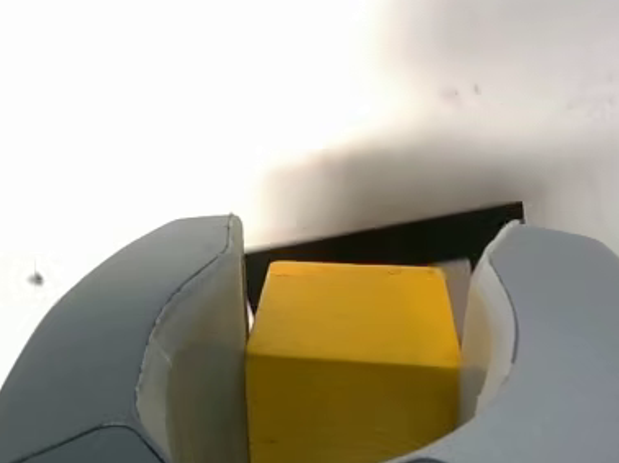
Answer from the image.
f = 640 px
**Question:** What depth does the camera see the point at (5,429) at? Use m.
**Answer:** approx. 0.072 m

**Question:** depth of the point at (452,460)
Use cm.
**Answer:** approx. 6.3 cm

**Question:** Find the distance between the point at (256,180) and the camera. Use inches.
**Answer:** approx. 8.5 in

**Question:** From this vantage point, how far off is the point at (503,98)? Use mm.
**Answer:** approx. 198 mm

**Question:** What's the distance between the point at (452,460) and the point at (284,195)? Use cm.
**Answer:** approx. 16.0 cm

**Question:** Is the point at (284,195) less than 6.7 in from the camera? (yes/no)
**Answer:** no

